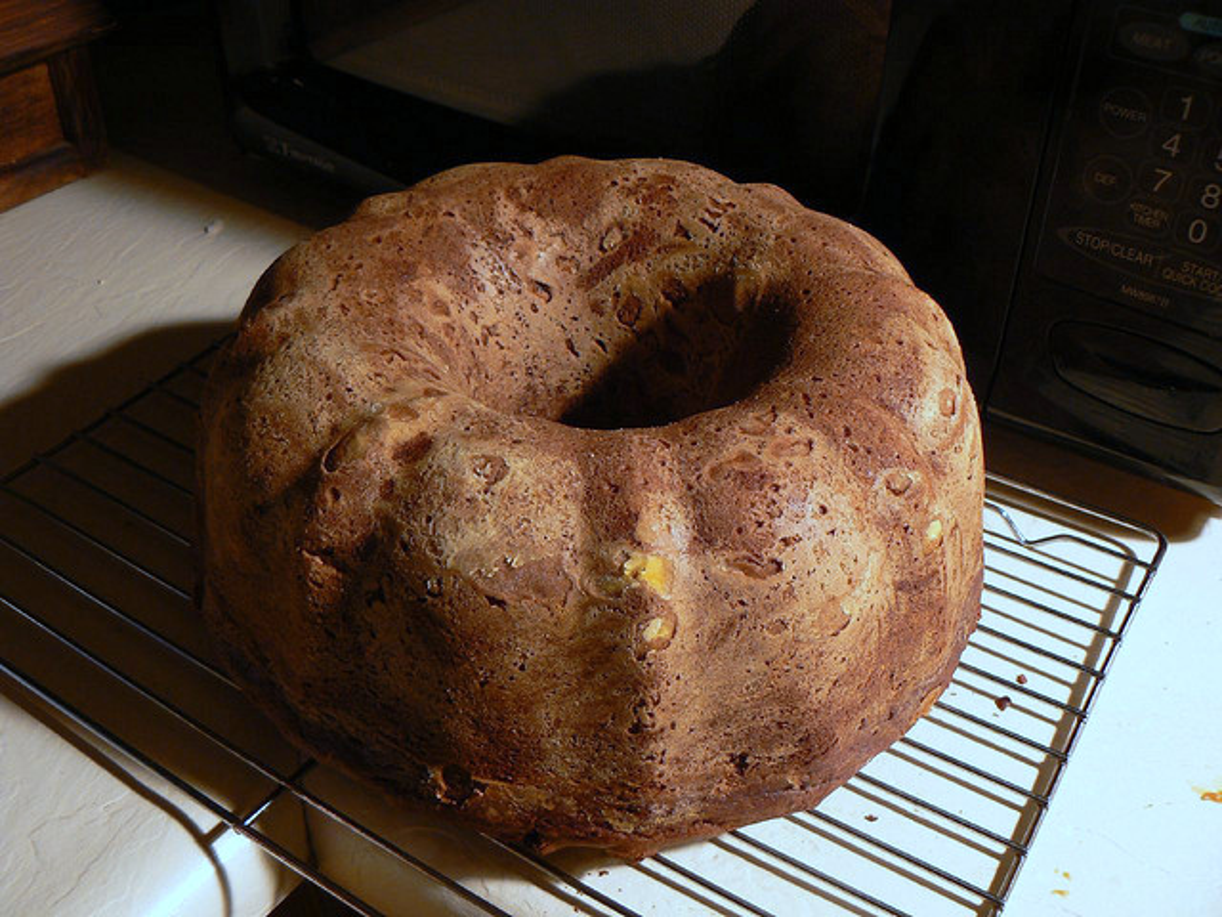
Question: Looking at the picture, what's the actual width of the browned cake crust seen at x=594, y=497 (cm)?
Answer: 25.0

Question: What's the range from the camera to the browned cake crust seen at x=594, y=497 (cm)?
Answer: 58.0

